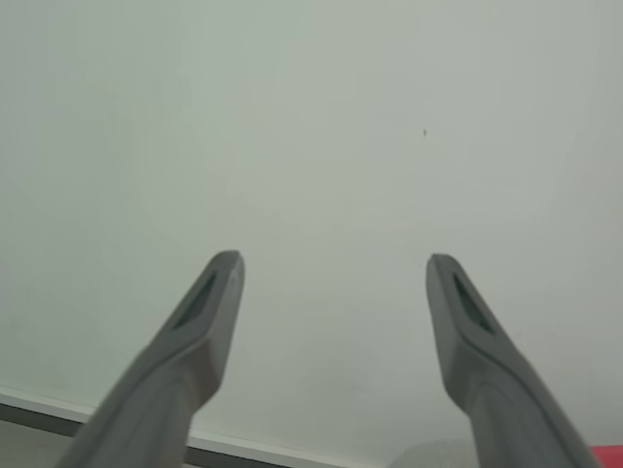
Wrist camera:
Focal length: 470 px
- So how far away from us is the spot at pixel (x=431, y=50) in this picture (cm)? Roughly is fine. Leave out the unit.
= 53
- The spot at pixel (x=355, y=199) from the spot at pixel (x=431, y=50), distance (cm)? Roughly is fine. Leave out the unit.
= 20
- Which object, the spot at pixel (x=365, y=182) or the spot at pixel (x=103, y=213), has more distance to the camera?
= spot at pixel (x=103, y=213)
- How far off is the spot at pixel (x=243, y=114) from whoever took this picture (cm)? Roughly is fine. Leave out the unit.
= 61
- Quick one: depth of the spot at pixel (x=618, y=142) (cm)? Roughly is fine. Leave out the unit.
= 51
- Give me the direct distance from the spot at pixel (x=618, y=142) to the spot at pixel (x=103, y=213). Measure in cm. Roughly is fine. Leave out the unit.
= 68
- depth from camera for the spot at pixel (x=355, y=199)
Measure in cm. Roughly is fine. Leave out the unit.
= 60
